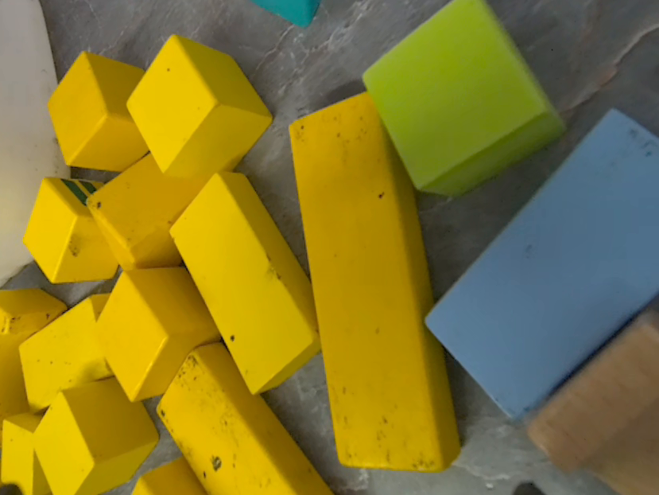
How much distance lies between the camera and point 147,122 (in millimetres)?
166

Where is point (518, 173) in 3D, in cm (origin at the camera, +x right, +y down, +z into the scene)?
(4.6, -1.8, 14.0)

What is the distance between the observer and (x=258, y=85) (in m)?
0.18

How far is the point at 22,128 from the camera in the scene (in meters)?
0.20

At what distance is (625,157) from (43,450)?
0.21 meters

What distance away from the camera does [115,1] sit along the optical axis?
219mm

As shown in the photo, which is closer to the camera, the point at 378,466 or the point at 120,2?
the point at 378,466

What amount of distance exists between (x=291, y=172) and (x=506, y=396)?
0.289 feet

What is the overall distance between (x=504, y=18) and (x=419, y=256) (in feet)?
0.20

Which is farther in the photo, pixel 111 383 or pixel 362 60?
pixel 111 383

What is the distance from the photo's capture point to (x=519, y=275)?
12.6cm

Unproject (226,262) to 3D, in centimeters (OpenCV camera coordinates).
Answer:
(-3.3, 0.4, 16.9)

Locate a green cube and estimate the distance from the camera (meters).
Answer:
(459,91), 0.117 meters

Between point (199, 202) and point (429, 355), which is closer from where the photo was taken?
point (429, 355)

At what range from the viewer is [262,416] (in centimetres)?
17.3

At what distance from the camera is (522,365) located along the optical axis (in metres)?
0.13

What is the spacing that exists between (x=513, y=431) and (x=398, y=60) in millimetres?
89

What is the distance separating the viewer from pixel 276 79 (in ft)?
0.58
